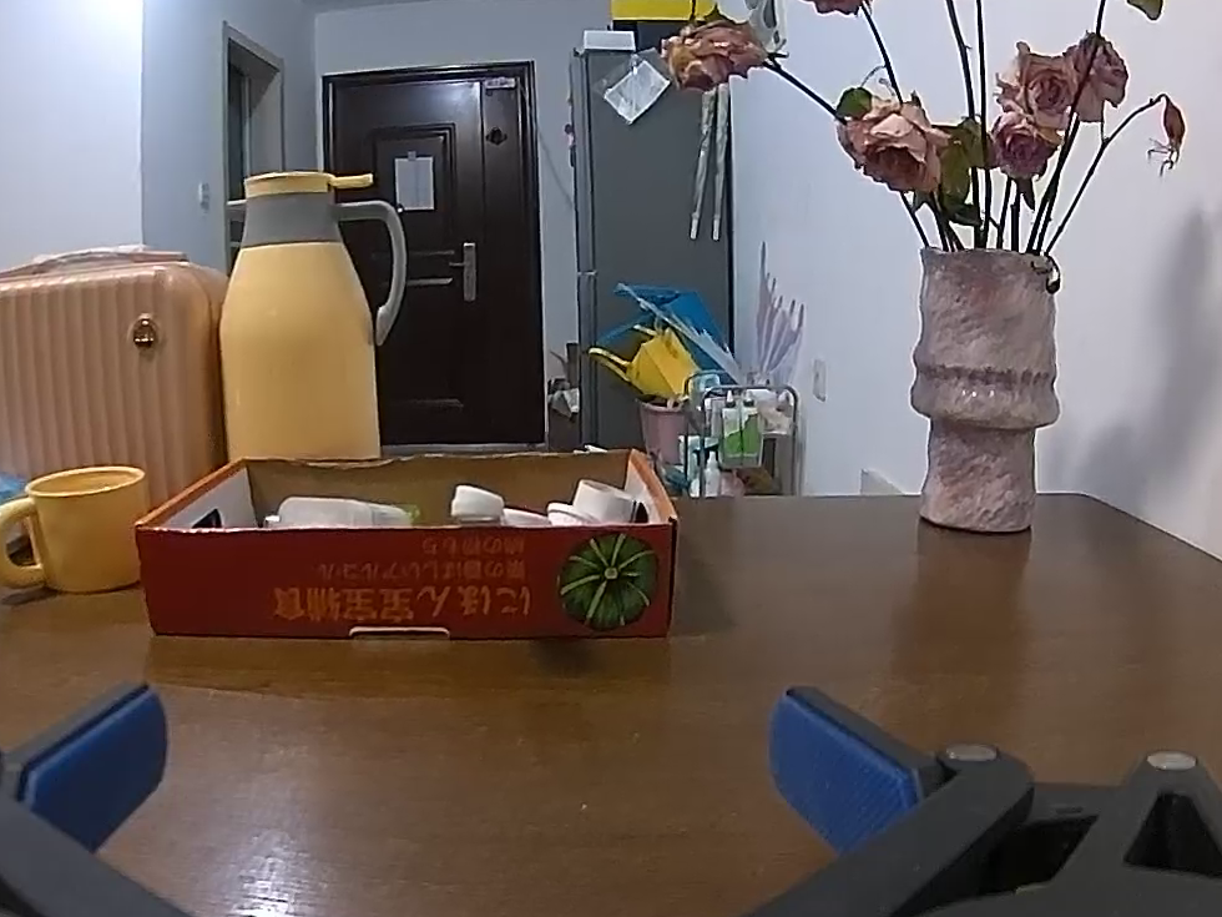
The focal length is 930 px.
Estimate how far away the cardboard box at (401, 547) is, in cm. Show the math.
Real span ≈ 32.0 cm
Endpoints: (140, 551), (675, 543)
Span in the image = √((675 - 140)² + (551 - 543)²) = 535 px
Distance from the camera = focal length · real span / span in the image = 930 · 32.0 / 535 = 55.6 cm
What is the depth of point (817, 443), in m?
2.061
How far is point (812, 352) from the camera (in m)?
2.100
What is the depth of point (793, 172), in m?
2.211
